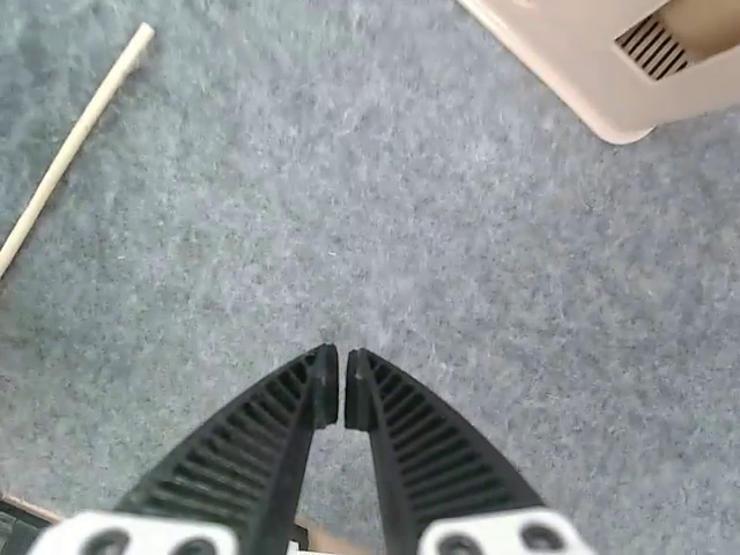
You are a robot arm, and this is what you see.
**Question:** Where along the depth axis is the beige slotted plastic basket @ (590, 59), counting from the camera?
**Answer:** 8.3in

**Question:** Give me the range from the camera to point (322, 404).
**Answer:** 4.7in

**Question:** Depth estimate for point (201, 130), please.
**Answer:** 9.5in

